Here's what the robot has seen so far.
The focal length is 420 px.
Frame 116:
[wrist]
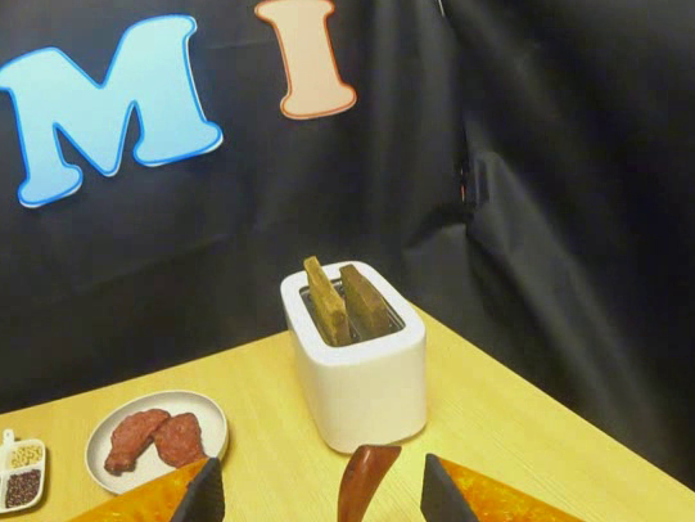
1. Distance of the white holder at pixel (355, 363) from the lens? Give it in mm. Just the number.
359
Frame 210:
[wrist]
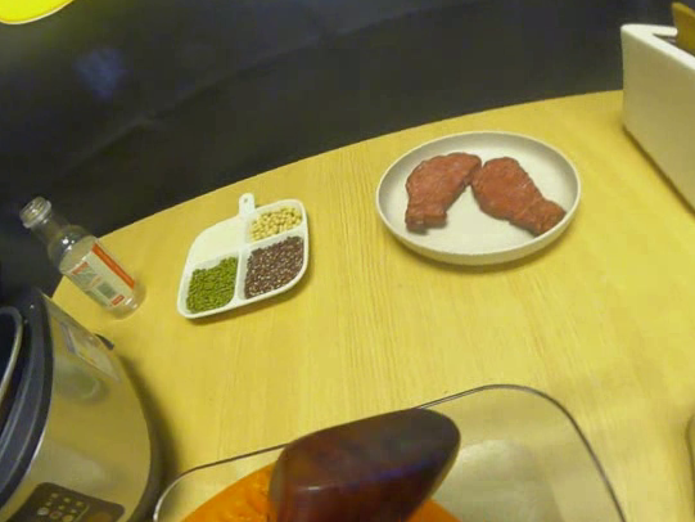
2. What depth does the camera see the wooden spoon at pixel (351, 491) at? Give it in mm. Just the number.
58
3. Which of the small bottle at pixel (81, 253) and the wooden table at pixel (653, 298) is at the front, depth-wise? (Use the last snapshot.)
wooden table
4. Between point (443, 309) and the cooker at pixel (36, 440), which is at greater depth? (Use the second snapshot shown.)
point (443, 309)
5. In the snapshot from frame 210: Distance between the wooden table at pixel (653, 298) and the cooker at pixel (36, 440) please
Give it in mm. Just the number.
447
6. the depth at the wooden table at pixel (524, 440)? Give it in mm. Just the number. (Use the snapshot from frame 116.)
395
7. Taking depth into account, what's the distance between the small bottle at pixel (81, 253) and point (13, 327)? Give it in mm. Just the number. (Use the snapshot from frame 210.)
185
